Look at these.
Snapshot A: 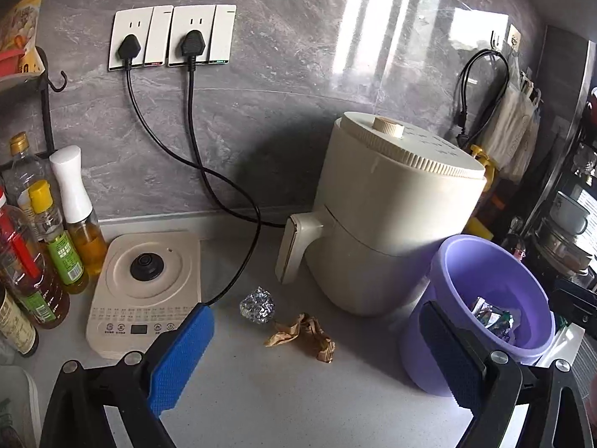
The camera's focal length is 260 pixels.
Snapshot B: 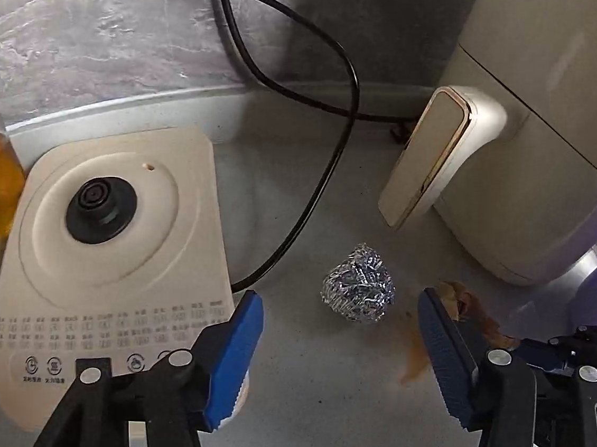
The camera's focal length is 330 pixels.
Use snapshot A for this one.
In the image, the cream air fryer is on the right.
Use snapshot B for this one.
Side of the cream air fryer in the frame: right.
